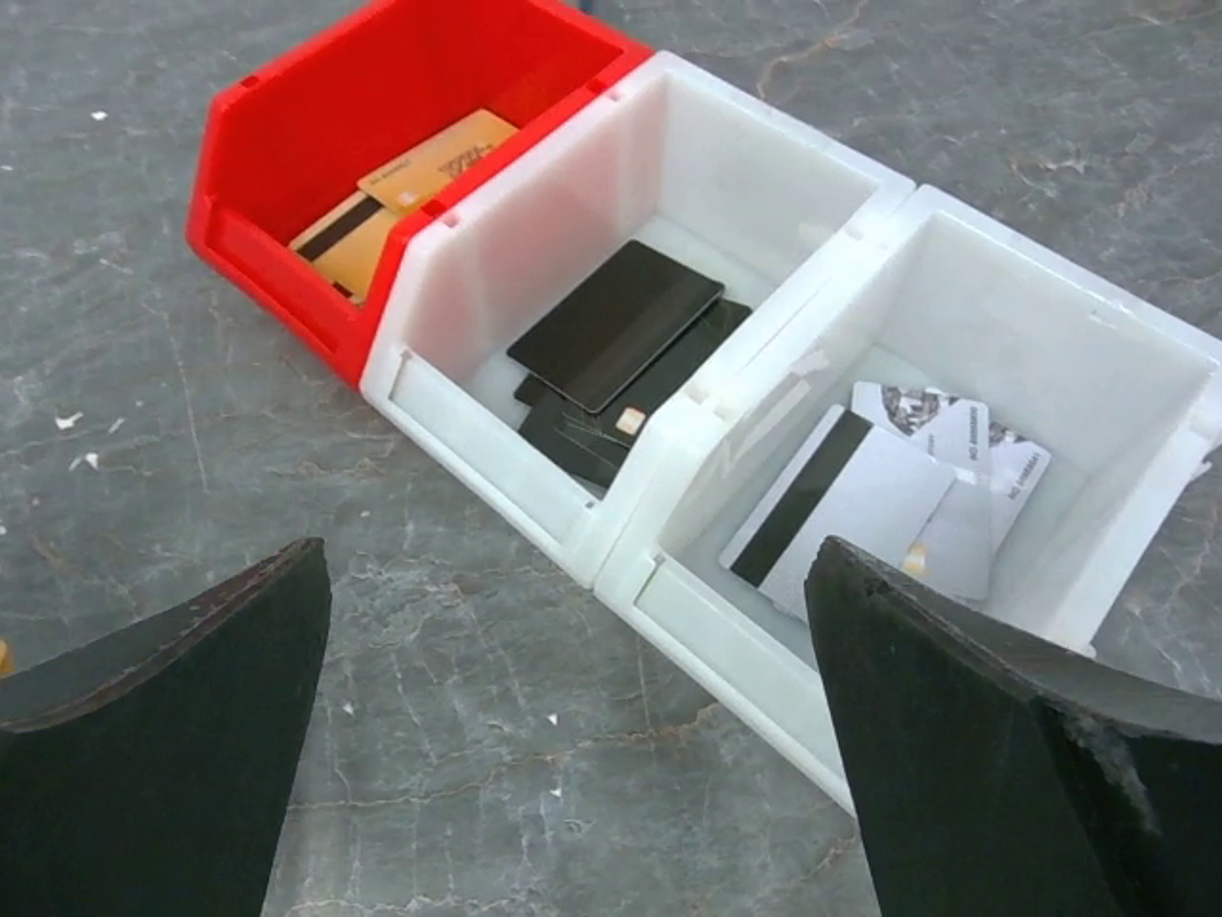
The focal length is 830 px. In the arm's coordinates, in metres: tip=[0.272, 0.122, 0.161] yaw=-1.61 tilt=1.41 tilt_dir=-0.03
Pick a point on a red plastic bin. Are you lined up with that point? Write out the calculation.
Red plastic bin: at (421, 62)
Where the gripper would land if lowered straight down: (590, 734)
Gap right in the picture ≈ -0.077 m
Gap up in the picture ≈ 0.299 m
Picture right, in the arm's axes = (cos(yaw), sin(yaw)) = (cos(-1.61), sin(-1.61)) = (-0.039, -0.999)
Picture up, in the arm's axes = (-sin(yaw), cos(yaw)) = (0.999, -0.039)
Move = gap right * picture right + gap up * picture up = -0.077 * (-0.039, -0.999) + 0.299 * (0.999, -0.039) = (0.302, 0.065) m
New position = tip + move = (0.272, 0.122) + (0.302, 0.065) = (0.574, 0.187) m
Length of the move = sqrt(0.302^2 + 0.065^2) = 0.309 m
Lined up (within 0.02 m)? 0.309 >= 0.02, so no
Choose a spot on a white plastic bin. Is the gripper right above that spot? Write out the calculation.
White plastic bin: at (684, 170)
Where the gripper would land if lowered straight down: (590, 734)
Gap right in the picture ≈ 0.044 m
Gap up in the picture ≈ 0.228 m
Picture right, in the arm's axes = (cos(yaw), sin(yaw)) = (cos(-1.61), sin(-1.61)) = (-0.039, -0.999)
Picture up, in the arm's axes = (-sin(yaw), cos(yaw)) = (0.999, -0.039)
Move = gap right * picture right + gap up * picture up = 0.044 * (-0.039, -0.999) + 0.228 * (0.999, -0.039) = (0.226, -0.053) m
New position = tip + move = (0.272, 0.122) + (0.226, -0.053) = (0.498, 0.069) m
Length of the move = sqrt(0.226^2 + (-0.053)^2) = 0.232 m
Lined up (within 0.02 m)? 0.232 >= 0.02, so no
